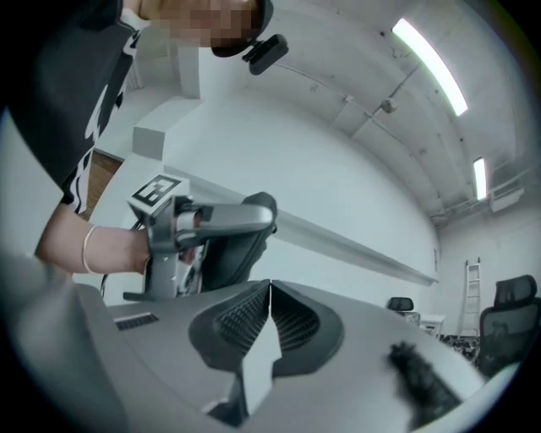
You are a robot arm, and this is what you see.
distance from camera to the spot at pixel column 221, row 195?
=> 0.845 m
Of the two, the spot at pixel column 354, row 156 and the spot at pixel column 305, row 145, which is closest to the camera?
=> The spot at pixel column 305, row 145
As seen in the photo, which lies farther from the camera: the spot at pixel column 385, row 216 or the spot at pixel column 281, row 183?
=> The spot at pixel column 385, row 216
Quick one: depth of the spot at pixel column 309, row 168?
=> 1.035 m
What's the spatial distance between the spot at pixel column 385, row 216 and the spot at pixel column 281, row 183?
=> 1.308 m
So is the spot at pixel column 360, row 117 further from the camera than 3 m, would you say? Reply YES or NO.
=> NO
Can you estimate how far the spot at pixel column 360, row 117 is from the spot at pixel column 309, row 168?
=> 1.214 m
